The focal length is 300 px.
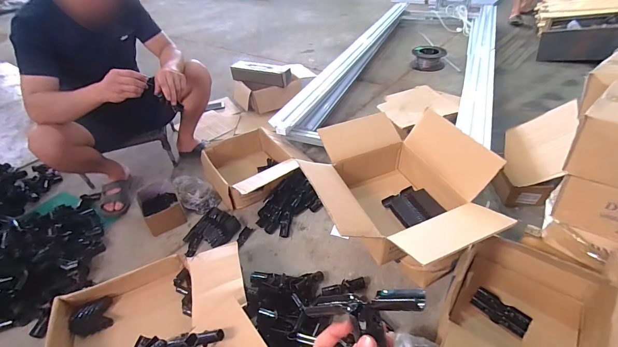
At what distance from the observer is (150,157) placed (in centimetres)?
142.5

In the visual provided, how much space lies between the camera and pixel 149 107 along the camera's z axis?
1.249 meters

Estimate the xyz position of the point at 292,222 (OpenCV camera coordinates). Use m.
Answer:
(-0.063, 0.183, 1.130)

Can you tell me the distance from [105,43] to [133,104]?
22.9 cm

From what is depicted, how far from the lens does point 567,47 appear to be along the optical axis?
195.2 centimetres

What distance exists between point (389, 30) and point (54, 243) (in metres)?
2.592

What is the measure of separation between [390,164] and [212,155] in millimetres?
783

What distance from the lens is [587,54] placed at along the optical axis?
1.923m

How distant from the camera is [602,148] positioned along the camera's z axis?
591 mm

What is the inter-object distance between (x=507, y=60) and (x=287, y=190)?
6.301 ft

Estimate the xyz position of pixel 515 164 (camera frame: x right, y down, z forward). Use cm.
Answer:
(75.4, -3.1, 110.4)

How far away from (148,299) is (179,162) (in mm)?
734

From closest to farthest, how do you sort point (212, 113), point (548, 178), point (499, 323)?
point (499, 323)
point (548, 178)
point (212, 113)

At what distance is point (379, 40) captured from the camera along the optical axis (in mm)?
2323

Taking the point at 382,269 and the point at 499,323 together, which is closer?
the point at 499,323

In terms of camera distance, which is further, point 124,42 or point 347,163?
point 124,42

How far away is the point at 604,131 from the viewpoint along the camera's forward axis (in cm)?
57.5

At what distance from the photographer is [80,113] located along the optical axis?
3.318 feet

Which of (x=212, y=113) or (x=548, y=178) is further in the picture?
(x=212, y=113)

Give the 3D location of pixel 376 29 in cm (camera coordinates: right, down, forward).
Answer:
(50.8, -109.2, 228.6)

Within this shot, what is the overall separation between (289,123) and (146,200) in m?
0.671

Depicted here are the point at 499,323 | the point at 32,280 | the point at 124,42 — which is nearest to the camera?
the point at 499,323

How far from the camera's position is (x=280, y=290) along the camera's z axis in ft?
2.825
